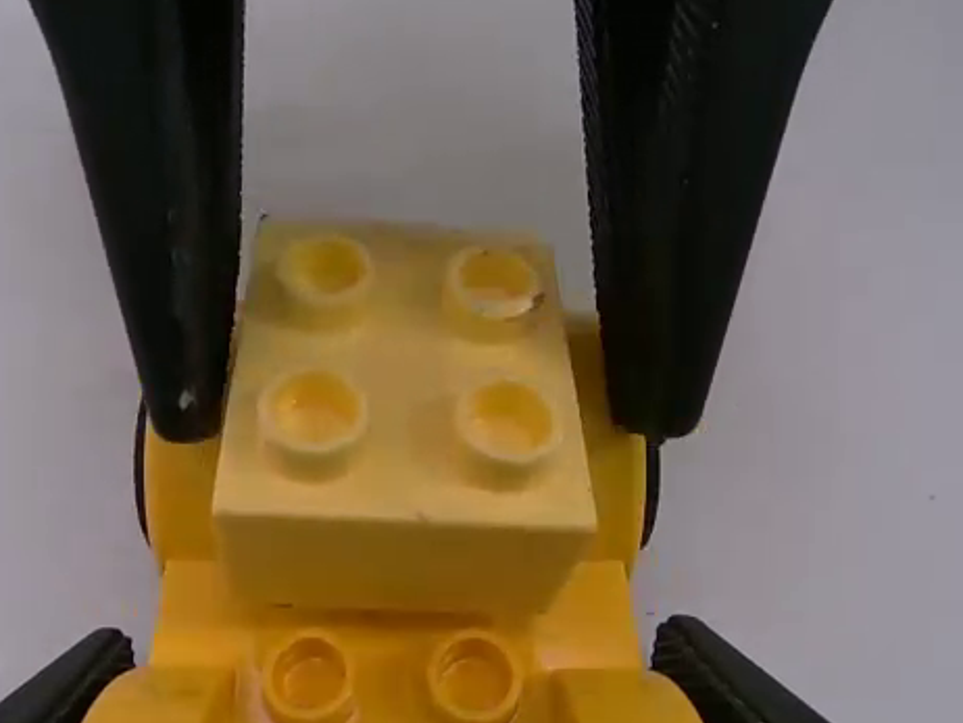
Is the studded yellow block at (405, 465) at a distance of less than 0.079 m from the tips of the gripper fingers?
Yes

